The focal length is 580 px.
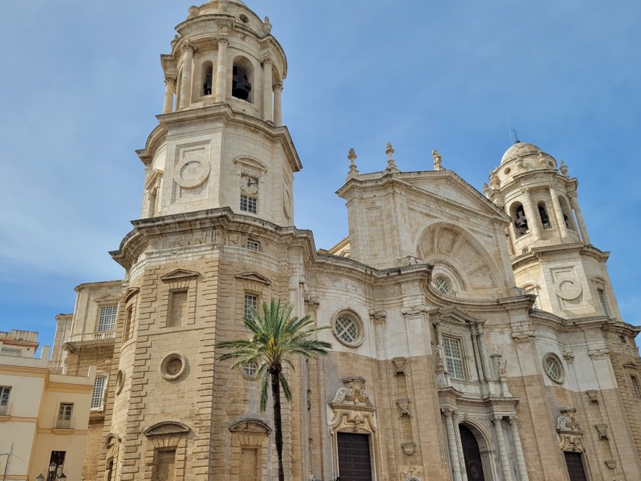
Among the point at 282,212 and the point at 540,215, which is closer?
the point at 282,212

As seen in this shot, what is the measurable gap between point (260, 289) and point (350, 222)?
414 inches

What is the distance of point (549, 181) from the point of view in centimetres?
4662

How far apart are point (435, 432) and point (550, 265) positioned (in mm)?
20881

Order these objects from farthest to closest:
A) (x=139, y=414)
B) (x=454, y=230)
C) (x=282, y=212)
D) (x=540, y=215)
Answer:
(x=540, y=215)
(x=454, y=230)
(x=282, y=212)
(x=139, y=414)

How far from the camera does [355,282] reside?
30988 millimetres

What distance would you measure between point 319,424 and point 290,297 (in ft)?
19.8

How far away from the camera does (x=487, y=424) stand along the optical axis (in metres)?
32.9

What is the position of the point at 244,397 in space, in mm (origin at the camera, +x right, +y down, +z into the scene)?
(-2972, 6175, 22650)

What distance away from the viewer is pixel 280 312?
974 inches

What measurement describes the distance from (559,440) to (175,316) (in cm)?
2440

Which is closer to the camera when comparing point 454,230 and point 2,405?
point 2,405

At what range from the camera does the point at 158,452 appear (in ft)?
70.0

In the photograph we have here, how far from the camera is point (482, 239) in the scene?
1552 inches

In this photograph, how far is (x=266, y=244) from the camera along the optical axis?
2619cm

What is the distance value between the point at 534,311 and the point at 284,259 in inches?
755

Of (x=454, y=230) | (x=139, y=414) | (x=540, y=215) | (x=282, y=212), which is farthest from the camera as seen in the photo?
(x=540, y=215)

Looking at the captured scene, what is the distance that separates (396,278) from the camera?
104ft

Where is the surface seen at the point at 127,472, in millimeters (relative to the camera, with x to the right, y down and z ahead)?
(-7037, 8455, 20906)

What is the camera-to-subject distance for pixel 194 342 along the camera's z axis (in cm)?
2293

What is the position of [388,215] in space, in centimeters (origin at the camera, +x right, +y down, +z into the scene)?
(398, -145, 3392)

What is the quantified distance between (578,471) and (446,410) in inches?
464

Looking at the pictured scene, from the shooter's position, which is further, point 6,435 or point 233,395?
point 6,435
